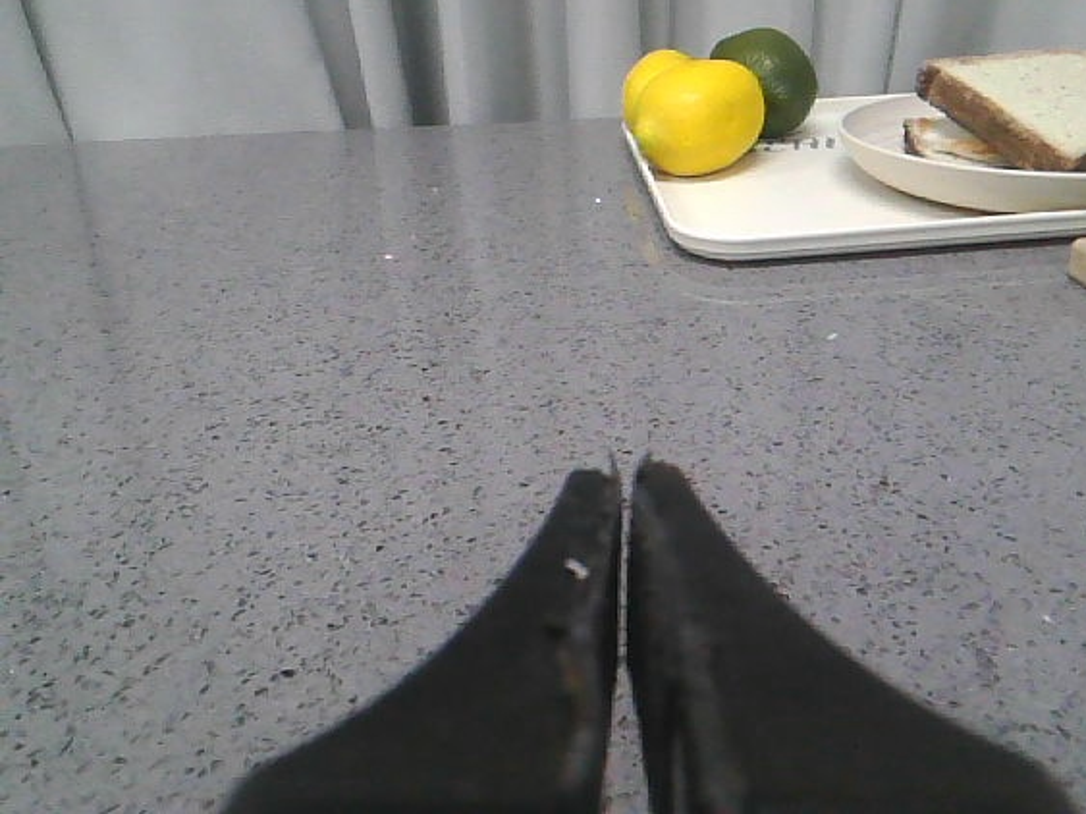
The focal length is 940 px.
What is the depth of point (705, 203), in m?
0.489
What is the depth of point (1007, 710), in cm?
19.1
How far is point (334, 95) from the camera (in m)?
0.694
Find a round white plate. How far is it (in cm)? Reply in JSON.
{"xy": [884, 114], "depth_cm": 56.7}
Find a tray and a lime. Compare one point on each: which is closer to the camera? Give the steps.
Tray: at (795, 197), depth ≈ 49.5 cm
Lime: at (786, 76), depth ≈ 57.2 cm
Depths: 49.5 < 57.2
Closer: tray
